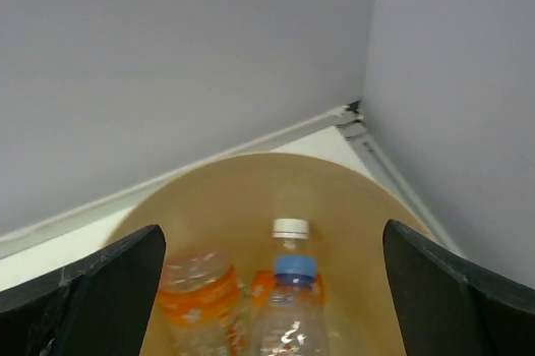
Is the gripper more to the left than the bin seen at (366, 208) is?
yes
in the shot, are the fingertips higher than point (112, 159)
no
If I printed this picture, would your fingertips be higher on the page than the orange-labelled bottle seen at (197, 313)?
yes
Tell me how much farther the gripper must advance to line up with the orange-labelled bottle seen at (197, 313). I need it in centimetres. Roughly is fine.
3
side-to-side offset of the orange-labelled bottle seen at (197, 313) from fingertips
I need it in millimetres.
59 to the left
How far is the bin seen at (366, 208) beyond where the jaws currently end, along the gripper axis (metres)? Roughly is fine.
0.09
